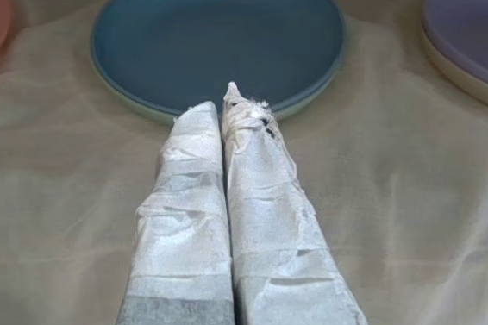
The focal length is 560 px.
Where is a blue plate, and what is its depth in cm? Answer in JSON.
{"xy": [220, 21], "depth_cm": 44.8}
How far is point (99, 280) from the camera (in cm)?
38.1
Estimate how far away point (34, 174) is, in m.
0.355
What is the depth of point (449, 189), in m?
0.363
